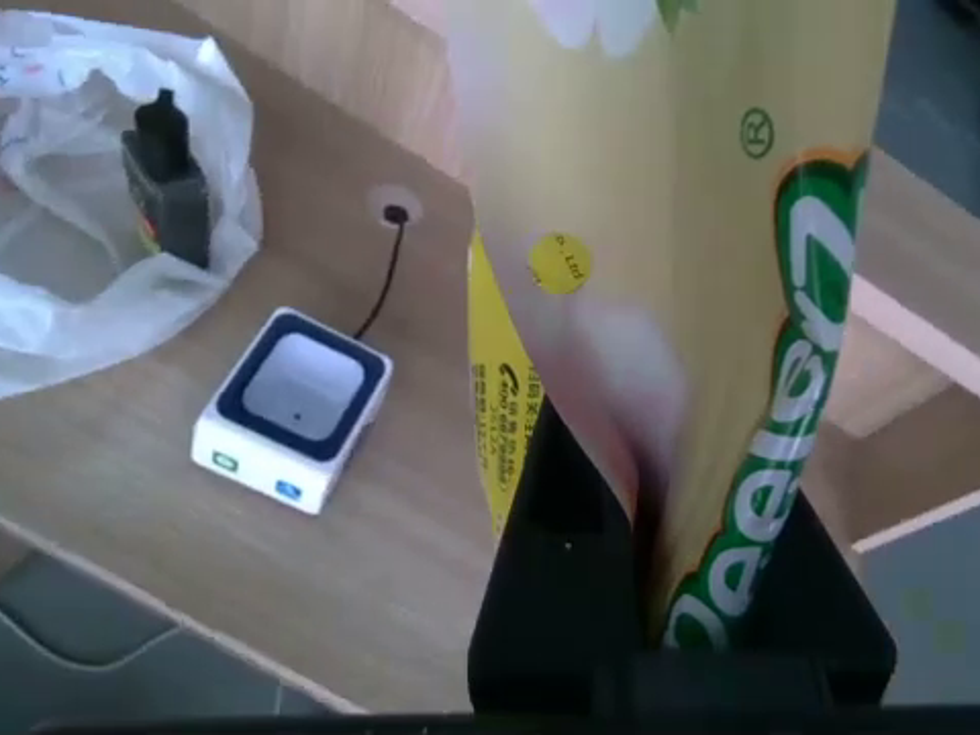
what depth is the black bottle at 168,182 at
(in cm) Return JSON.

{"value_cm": 44.2}

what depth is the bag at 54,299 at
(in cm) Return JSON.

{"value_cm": 39.1}

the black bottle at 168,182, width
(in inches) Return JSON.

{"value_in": 1.9}

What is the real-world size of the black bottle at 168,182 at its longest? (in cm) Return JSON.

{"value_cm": 10.9}

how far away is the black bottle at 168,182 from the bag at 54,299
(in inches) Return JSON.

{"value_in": 4.1}

